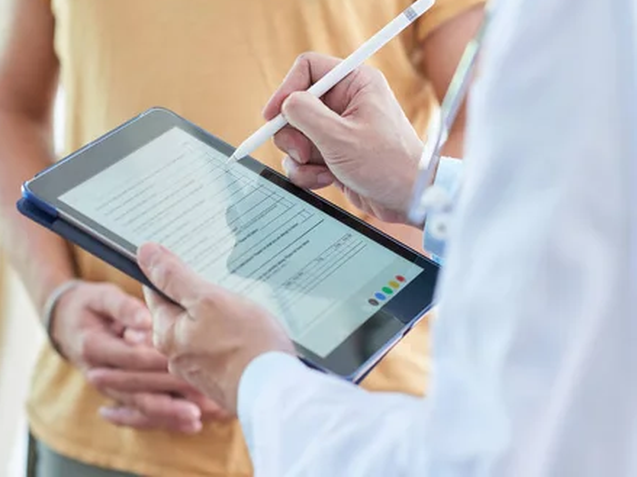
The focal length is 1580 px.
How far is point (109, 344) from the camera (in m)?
1.191
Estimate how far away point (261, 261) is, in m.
0.949
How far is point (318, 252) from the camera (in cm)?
95.8
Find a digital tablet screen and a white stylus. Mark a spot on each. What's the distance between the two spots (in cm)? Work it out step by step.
Digital tablet screen: pixel (245, 237), depth ≈ 96.4 cm
White stylus: pixel (340, 71), depth ≈ 101.1 cm
Offset in the image plane ≈ 12.2 cm
Depth offset = 101.1 − 96.4 = 4.7 cm
Total distance = √(offset in the image plane² + depth offset²) = √(12.2² + 4.7²) = 13.1 cm
